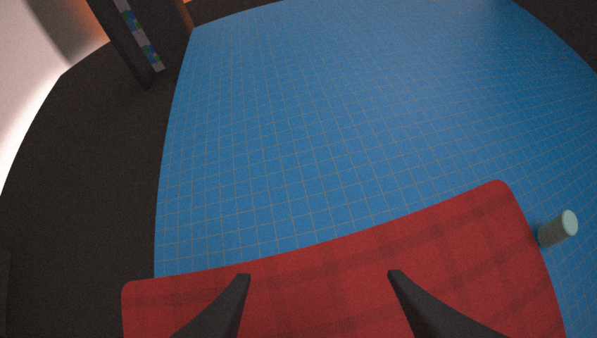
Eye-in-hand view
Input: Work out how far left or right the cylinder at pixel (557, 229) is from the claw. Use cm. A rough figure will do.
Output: Something like 23 cm right.
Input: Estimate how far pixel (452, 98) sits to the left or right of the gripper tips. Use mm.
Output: 193 mm right.
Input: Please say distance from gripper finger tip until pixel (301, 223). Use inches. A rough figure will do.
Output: 5 in.
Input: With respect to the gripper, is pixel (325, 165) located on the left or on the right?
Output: Hmm, right.
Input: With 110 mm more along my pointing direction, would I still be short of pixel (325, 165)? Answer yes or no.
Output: yes
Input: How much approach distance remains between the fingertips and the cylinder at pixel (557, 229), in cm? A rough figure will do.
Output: 3 cm.
